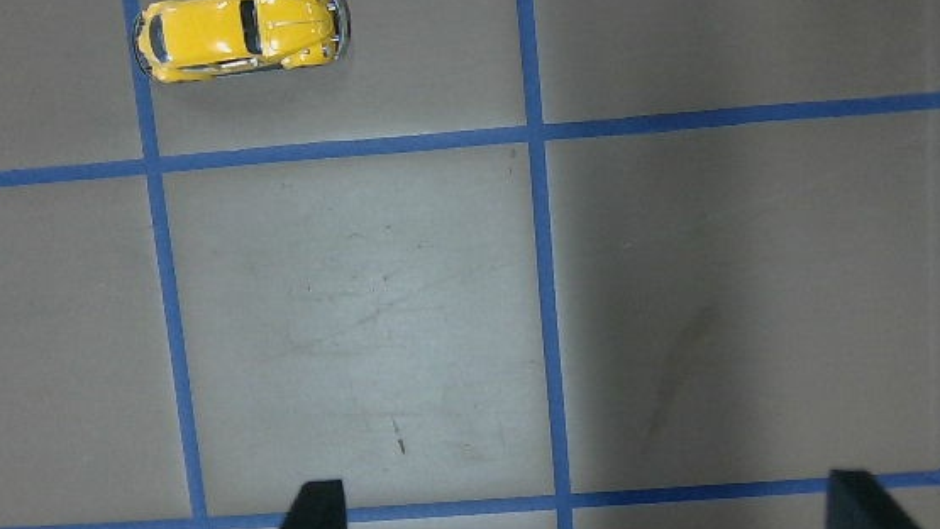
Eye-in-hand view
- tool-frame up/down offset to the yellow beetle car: up by 12 centimeters
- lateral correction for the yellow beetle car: left by 20 centimeters
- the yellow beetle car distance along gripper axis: 30 centimeters
